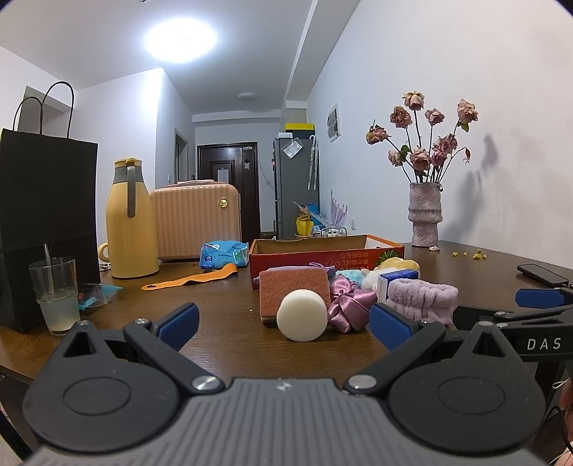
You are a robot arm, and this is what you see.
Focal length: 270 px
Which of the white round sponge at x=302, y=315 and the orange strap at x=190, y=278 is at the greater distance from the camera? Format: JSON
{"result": "orange strap"}
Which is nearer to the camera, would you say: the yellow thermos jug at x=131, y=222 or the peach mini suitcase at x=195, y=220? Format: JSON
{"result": "yellow thermos jug"}
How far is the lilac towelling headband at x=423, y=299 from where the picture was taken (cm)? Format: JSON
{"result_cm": 30.6}
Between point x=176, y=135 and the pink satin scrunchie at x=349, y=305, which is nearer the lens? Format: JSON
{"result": "pink satin scrunchie at x=349, y=305"}
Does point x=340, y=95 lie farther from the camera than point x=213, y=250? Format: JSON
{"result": true}
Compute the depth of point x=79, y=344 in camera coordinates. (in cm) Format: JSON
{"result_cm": 6.9}
